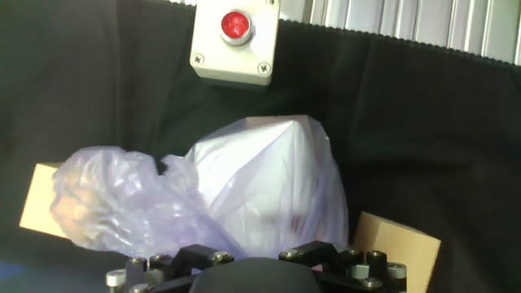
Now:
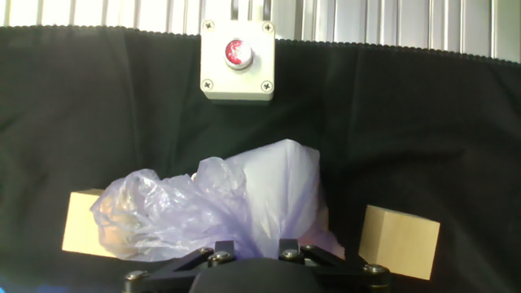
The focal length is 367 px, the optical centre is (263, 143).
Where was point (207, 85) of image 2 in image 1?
[197, 59]
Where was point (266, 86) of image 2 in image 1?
[263, 68]
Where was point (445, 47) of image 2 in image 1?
[466, 48]
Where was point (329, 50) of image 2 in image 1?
[338, 37]
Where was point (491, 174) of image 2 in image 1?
[500, 192]
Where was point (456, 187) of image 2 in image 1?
[461, 202]
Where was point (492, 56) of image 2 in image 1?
[516, 63]
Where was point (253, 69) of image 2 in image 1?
[251, 47]
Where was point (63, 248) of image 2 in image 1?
[21, 225]
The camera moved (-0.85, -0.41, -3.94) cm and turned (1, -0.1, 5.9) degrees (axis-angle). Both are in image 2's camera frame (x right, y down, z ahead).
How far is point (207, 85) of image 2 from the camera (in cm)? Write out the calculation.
In image 1: (197, 59)
Lens distortion: small
With the camera's turn undone = (197, 59) rotated by (-1, 0.1, -5.9) degrees = (190, 73)
Shift in x = 190 - 207 = -17 px
Pixels from centre = 190 - 263 = -73 px
Depth = (focal length * move right - pixels from centre * move ahead) / shift = (367 * (-0.85) - (-73) * (-3.94)) / (-17) = (-311.95 - 287.62) / (-17) = -599.57 / (-17) = 35.3 cm
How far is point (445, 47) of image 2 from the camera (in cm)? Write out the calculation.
In image 1: (466, 48)
Lens distortion: small
With the camera's turn undone = (466, 48) rotated by (-1, 0.1, -5.9) degrees = (455, 34)
Shift in y = 34 - 47 = -13 px
Pixels from centre = 34 - 143 = -109 px
Depth = (focal length * move down - pixels from centre * move ahead) / shift = (367 * (-0.41) - (-109) * (-3.94)) / (-13) = (-150.47 - 429.46) / (-13) = -579.93 / (-13) = 44.6 cm
